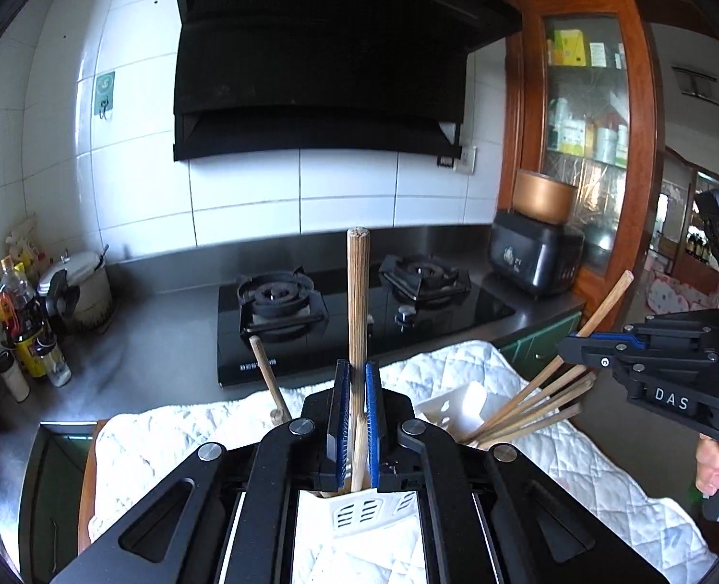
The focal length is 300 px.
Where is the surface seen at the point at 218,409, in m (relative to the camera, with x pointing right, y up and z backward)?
(-0.219, -0.182, -0.398)

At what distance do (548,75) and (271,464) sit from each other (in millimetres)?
1399

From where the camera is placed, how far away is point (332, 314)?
0.706 meters

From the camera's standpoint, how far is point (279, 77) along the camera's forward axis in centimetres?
59.2

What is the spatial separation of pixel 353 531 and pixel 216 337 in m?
0.502

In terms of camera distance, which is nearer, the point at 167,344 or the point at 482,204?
the point at 167,344

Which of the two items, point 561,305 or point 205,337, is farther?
point 561,305

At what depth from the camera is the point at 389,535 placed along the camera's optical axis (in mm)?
246

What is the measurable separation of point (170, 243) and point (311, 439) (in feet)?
2.922

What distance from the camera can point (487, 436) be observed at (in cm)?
24.3

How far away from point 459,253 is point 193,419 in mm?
1066

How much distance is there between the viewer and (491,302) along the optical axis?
0.789m

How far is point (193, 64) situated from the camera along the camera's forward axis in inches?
18.97

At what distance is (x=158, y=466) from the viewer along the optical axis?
28.3cm

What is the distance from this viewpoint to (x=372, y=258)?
1.009 meters

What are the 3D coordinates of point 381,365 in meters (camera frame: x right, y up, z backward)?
(0.043, -0.141, -0.553)

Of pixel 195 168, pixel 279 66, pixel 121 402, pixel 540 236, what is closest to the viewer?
pixel 121 402

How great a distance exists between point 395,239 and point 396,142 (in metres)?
0.338

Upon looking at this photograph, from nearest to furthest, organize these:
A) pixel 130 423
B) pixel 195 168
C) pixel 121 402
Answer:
pixel 130 423 → pixel 121 402 → pixel 195 168

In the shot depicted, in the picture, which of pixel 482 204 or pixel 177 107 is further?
pixel 482 204

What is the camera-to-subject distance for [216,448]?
0.217ft

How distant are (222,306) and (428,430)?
2.389ft

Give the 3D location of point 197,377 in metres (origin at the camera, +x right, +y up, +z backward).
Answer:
(-0.305, -0.161, -0.482)
